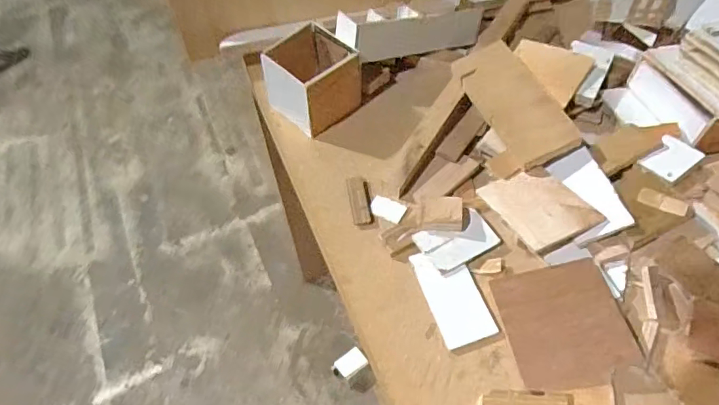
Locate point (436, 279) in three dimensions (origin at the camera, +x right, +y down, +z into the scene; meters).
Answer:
(0.076, 0.076, 0.478)

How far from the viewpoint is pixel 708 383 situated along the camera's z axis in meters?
0.410

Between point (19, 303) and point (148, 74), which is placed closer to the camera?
point (19, 303)

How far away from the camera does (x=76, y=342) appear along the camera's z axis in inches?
52.09

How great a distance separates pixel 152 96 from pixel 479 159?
156.9cm

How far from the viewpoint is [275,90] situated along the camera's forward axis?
58.5cm

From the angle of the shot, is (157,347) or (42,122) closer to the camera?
(157,347)

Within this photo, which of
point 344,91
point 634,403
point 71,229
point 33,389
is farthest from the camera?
point 71,229

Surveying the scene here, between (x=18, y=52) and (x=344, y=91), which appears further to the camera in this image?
(x=18, y=52)

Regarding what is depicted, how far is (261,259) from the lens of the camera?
56.83 inches

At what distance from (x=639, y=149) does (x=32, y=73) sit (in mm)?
1991

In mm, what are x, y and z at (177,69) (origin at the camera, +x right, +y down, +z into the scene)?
(-709, -515, 1878)

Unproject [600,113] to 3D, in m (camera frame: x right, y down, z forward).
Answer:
(0.297, -0.109, 0.594)

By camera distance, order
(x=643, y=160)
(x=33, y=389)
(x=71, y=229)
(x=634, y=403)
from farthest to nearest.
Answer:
(x=71, y=229), (x=33, y=389), (x=643, y=160), (x=634, y=403)

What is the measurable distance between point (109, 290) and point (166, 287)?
0.526 feet

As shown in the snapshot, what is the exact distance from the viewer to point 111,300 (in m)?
1.378

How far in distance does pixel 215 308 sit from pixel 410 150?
101.0 cm

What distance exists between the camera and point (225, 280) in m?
1.425

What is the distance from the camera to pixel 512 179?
0.526 metres

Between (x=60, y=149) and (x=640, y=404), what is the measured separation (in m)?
1.798

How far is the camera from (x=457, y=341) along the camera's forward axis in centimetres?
44.3

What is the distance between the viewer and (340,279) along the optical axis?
0.500 metres

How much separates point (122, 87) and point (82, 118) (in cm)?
18.6
